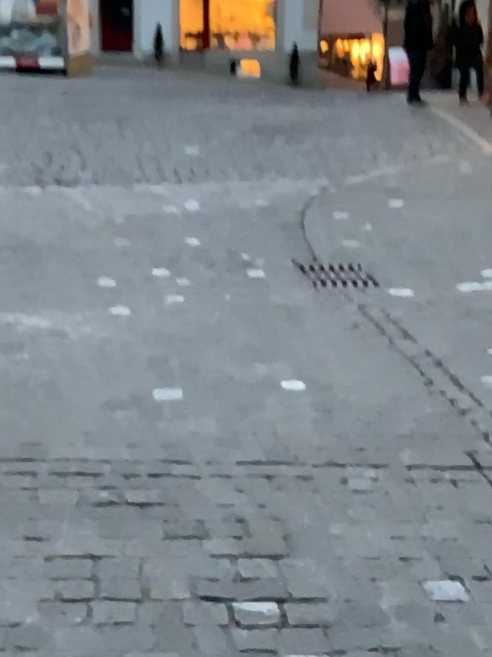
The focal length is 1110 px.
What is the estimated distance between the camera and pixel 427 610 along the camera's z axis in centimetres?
266

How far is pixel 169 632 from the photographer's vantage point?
248 centimetres

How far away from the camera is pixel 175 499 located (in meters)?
3.17

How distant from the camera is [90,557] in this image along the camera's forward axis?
110 inches

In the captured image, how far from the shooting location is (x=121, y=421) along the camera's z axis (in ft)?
12.4

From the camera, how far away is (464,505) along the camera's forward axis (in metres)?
3.25

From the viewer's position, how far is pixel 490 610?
2.67m

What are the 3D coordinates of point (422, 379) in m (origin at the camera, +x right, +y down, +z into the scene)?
(0.67, 0.19, 4.34)

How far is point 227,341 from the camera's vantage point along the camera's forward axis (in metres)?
4.58

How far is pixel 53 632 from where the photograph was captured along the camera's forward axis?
8.01ft
